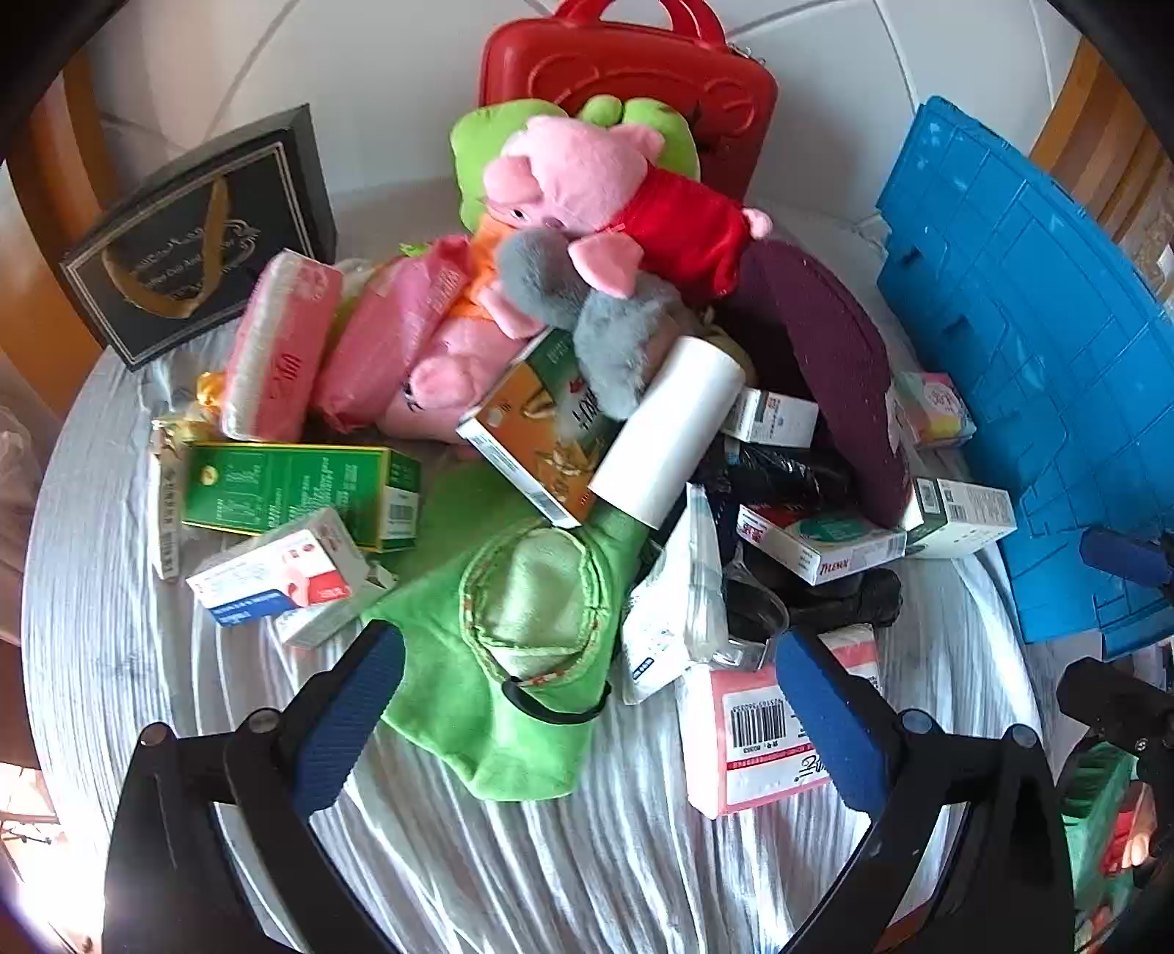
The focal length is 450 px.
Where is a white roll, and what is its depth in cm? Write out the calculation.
Position in the image: (690, 395)
Edges: (637, 409), (705, 451)
Apparent size = sqrt((705 - 637)**2 + (451 - 409)**2) = 80 px
Physical size ~ 4.2 cm
Depth = focal length * physical size / apparent size = 450 * 4.2 / 80 = 23.6 cm
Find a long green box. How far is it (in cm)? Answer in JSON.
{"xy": [242, 488], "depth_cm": 20.6}
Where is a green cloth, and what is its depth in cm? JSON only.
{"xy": [499, 594], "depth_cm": 24.8}
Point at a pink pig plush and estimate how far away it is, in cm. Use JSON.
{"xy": [572, 177], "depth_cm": 21.2}
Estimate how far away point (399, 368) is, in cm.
25.2
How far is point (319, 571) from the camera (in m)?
0.185
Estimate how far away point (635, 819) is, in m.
0.209
